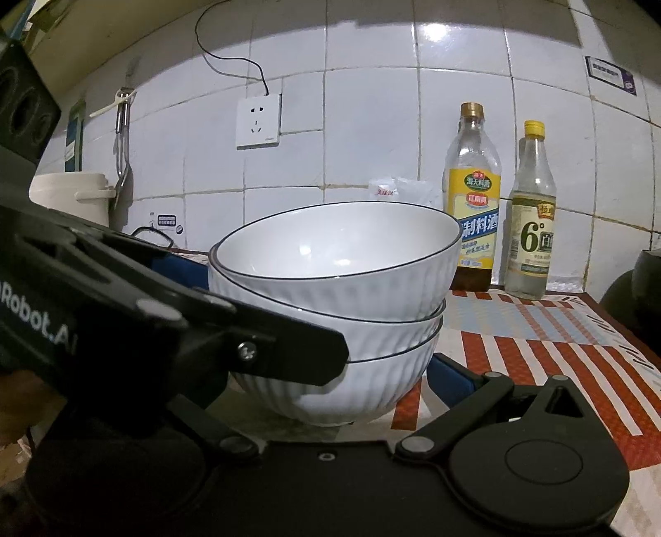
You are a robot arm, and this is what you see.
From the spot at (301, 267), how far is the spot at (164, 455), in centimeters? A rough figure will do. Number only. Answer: 14
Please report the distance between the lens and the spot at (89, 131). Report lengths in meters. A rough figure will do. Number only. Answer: 0.62
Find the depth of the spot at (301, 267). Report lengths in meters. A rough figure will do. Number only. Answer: 0.18
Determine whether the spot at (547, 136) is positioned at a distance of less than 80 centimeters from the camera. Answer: Yes.
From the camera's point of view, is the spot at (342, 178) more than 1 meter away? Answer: No.
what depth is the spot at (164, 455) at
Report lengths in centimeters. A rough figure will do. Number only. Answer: 5
